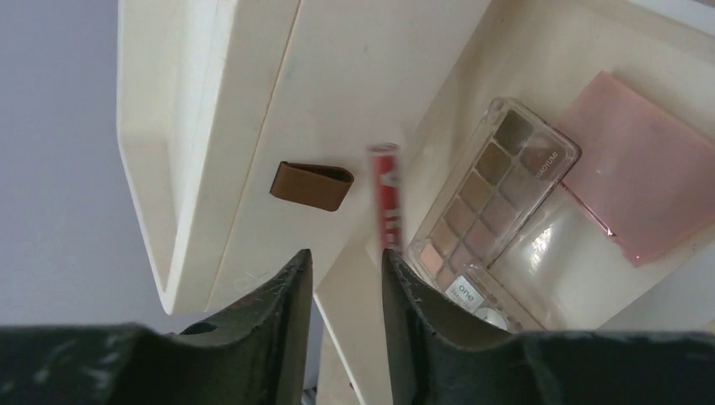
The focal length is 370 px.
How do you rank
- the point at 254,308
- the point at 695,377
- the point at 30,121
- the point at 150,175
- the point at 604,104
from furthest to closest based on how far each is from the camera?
1. the point at 30,121
2. the point at 150,175
3. the point at 604,104
4. the point at 254,308
5. the point at 695,377

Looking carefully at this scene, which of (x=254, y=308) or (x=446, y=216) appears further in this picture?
(x=446, y=216)

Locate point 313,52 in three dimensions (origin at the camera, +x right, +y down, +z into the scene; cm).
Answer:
(-1.6, -5.5, 13.2)

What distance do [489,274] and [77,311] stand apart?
1.618ft

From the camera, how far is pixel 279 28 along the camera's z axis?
0.396 feet

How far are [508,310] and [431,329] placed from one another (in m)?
0.14

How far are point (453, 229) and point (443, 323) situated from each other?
16.6 cm

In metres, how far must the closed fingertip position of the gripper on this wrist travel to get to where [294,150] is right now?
0.05

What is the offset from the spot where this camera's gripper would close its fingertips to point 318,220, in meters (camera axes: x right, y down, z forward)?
(-0.018, -0.012, 0.055)

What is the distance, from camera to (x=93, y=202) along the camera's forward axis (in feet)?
1.43

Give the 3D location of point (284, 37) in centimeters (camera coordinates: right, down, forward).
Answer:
(-2.5, -5.7, 12.3)

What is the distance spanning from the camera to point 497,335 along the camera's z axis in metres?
0.07

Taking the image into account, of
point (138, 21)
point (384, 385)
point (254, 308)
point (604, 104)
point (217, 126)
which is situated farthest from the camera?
point (138, 21)

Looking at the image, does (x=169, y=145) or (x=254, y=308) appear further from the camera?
(x=169, y=145)

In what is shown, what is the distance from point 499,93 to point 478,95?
15 millimetres

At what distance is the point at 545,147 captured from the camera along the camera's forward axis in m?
0.18

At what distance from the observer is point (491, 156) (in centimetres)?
20.3

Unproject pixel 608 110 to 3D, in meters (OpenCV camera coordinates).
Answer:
(0.111, -0.042, 0.160)

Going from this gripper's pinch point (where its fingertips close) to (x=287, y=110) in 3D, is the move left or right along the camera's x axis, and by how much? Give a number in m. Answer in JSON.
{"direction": "left", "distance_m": 0.024}

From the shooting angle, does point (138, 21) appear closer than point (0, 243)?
Yes

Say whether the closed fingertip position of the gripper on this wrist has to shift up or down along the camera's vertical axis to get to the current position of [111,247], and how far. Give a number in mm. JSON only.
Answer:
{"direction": "down", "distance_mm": 33}

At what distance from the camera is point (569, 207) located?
182mm

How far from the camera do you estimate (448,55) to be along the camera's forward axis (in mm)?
156

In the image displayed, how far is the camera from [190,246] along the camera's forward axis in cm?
18.0

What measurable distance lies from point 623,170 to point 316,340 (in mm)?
543

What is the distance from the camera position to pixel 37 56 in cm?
38.6

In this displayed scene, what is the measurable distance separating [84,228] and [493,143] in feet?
1.55
